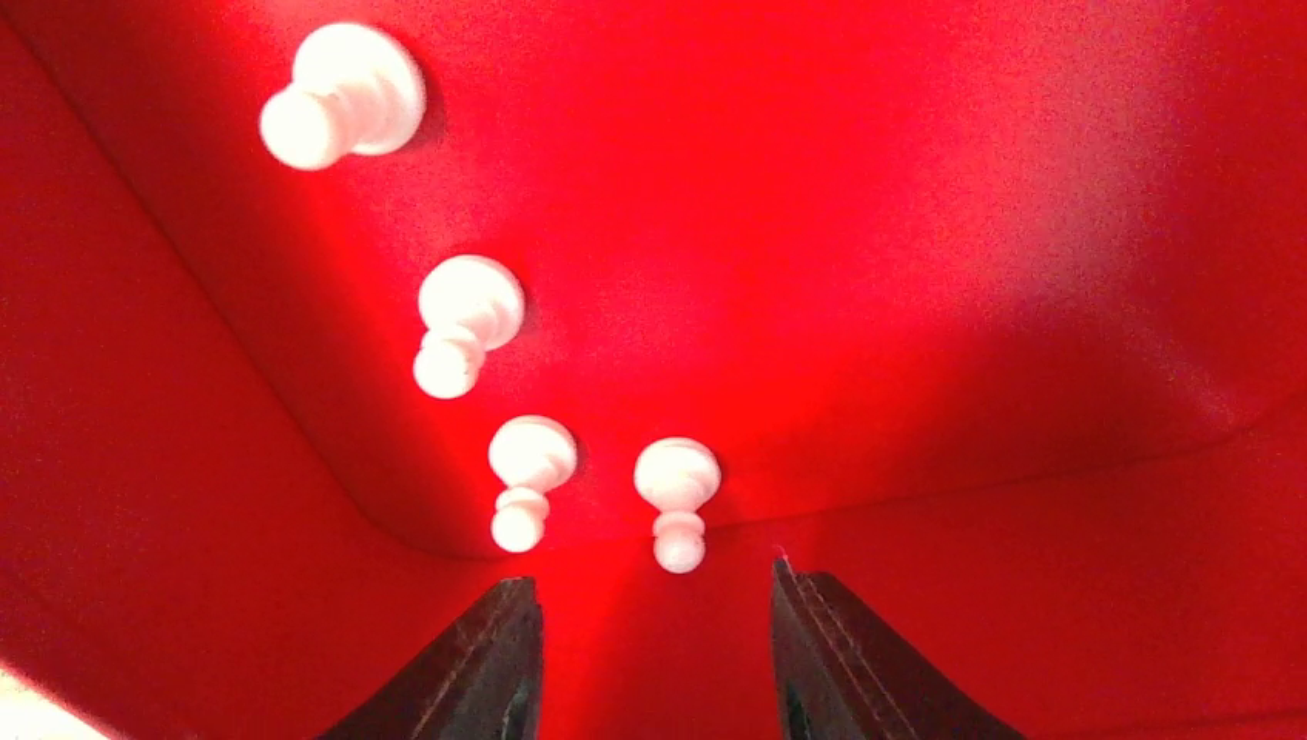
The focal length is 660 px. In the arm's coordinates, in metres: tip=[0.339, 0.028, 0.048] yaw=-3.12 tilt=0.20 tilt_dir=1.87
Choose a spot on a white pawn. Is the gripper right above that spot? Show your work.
White pawn: pixel (678, 474)
Where the gripper would land: (661, 466)
Offset right in the picture ≈ 0.003 m
Offset up in the picture ≈ -0.002 m
Picture right, in the arm's axes = (cos(yaw), sin(yaw)) = (cos(-3.12), sin(-3.12)) = (-1.000, -0.022)
Picture up, in the arm's axes = (-sin(yaw), cos(yaw)) = (0.022, -1.000)
Move = offset right * picture right + offset up * picture up = 0.003 * (-1.000, -0.022) + (-0.002) * (0.022, -1.000) = (-0.003, 0.002) m
New position = tip + move = (0.339, 0.028) + (-0.003, 0.002) = (0.336, 0.030) m
Length of the move = sqrt((-0.003)^2 + 0.002^2) = 0.004 m
Lined up (within 0.02 m)? 0.004 < 0.02, so yes
